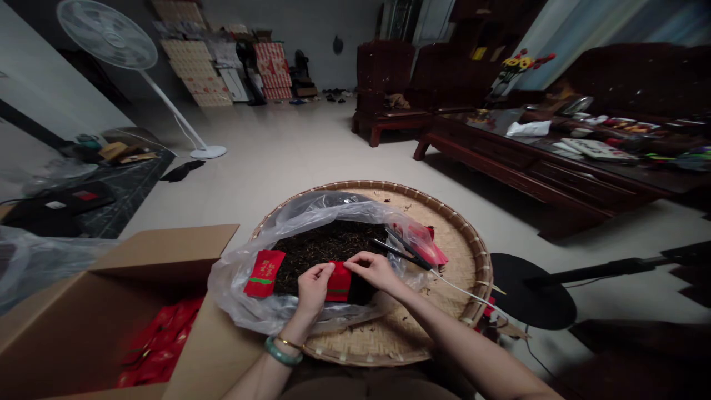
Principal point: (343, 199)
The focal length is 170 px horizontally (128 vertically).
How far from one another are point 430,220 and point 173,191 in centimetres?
175.9

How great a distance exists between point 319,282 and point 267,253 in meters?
0.180

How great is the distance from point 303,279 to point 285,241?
0.154 m

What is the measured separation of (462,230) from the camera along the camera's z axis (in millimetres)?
561

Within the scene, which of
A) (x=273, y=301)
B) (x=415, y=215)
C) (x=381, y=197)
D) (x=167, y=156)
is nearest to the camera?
(x=273, y=301)

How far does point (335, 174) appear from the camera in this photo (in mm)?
1620

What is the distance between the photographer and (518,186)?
43.33 inches

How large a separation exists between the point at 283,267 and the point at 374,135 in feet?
6.297

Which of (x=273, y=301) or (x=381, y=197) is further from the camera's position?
(x=381, y=197)

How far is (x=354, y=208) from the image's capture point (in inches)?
18.89

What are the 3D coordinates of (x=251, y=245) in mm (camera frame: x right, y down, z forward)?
(-232, 154, 437)

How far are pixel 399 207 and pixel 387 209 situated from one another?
253 millimetres

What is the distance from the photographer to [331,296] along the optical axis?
0.386 metres

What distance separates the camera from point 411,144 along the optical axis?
6.677ft

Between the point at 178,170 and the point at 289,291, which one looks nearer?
the point at 289,291

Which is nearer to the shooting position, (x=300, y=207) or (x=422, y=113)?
(x=300, y=207)

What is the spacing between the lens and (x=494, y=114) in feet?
7.840

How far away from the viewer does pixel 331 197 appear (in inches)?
21.41

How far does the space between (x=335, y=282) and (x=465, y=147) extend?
1.472 m

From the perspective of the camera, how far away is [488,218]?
119.4cm

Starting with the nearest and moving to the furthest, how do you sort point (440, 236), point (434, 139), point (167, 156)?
point (440, 236) < point (434, 139) < point (167, 156)

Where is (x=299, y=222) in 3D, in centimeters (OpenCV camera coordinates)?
(-10.4, 7.3, 40.9)

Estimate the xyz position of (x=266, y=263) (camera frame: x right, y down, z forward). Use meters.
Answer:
(-0.183, 0.203, 0.414)
